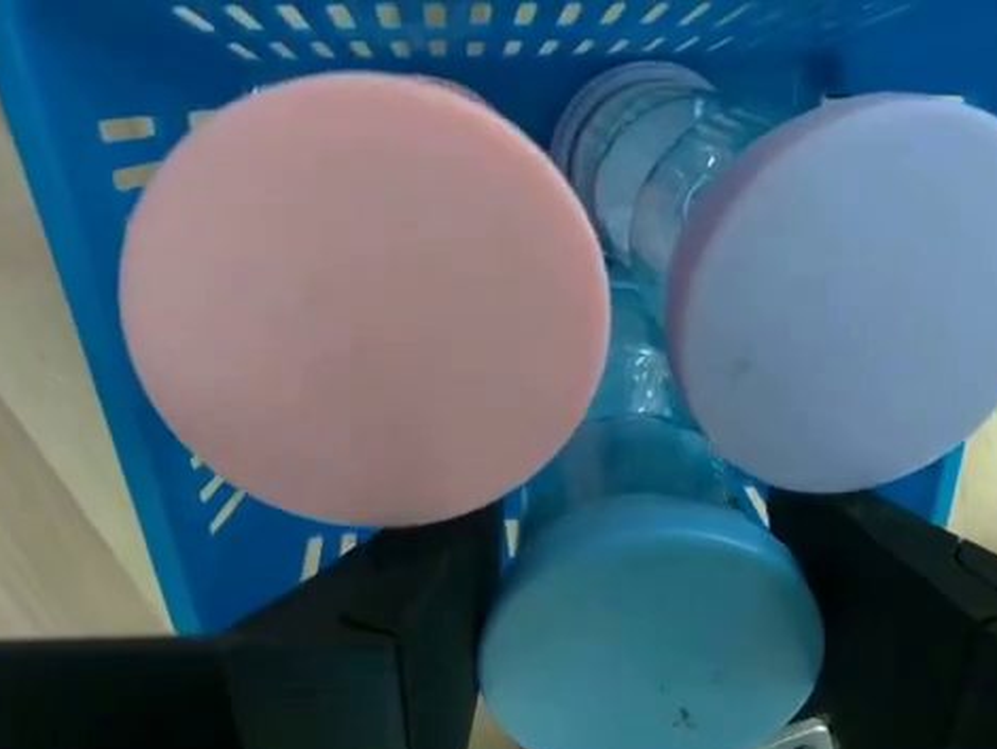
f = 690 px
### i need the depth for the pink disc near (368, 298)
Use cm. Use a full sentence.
The estimated depth of the pink disc near (368, 298) from the camera is 6.0 cm.

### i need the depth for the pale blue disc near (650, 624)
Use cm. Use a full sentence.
The estimated depth of the pale blue disc near (650, 624) from the camera is 7.7 cm.

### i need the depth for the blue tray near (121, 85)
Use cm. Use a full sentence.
The estimated depth of the blue tray near (121, 85) from the camera is 9.7 cm.

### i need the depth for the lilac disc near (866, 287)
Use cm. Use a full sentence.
The estimated depth of the lilac disc near (866, 287) from the camera is 6.7 cm.

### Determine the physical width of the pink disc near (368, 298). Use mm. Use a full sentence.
Measured across, the pink disc near (368, 298) comes to 42 mm.

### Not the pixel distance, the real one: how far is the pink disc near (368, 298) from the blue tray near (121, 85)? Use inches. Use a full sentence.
A straight line from the pink disc near (368, 298) to the blue tray near (121, 85) would be 2.7 in long.

